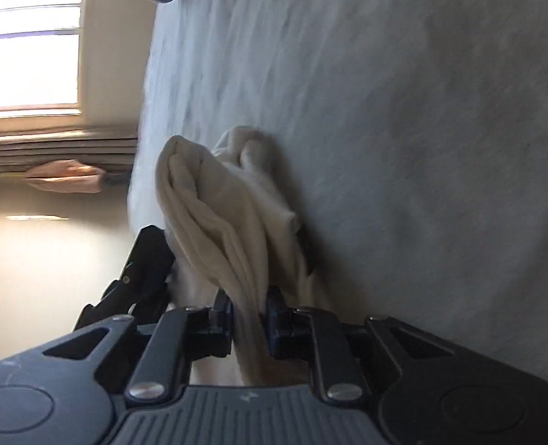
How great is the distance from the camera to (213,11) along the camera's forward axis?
33.1 centimetres

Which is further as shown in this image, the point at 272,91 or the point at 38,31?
the point at 38,31

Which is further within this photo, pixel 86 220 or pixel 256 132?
pixel 86 220

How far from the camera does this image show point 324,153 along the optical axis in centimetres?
15.2

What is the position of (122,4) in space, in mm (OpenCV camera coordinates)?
(-1019, -1510, 1803)

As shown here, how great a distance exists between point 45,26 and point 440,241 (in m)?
2.81

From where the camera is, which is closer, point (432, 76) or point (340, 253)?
point (432, 76)

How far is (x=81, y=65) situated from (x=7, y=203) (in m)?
1.33

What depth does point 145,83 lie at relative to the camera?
129.6 centimetres

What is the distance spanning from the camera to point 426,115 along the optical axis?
0.319ft

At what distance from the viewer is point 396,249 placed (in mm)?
113

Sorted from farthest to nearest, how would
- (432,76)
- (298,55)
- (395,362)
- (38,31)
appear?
(38,31), (298,55), (432,76), (395,362)

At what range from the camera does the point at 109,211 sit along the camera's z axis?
8.260 ft

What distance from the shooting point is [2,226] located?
2.05 metres

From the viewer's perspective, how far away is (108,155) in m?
2.47

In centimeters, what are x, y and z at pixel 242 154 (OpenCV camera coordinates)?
(-1.8, -4.0, 19.4)

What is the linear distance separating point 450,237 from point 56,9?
9.092ft

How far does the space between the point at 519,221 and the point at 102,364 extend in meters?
0.10

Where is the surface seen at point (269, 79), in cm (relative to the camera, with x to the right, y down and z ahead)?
(-0.2, -9.3, 20.6)

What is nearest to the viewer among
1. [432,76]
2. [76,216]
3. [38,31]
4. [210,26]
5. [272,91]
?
[432,76]

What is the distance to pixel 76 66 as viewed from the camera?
208.4 cm

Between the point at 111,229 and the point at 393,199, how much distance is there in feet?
8.68

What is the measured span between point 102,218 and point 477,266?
2.76 meters
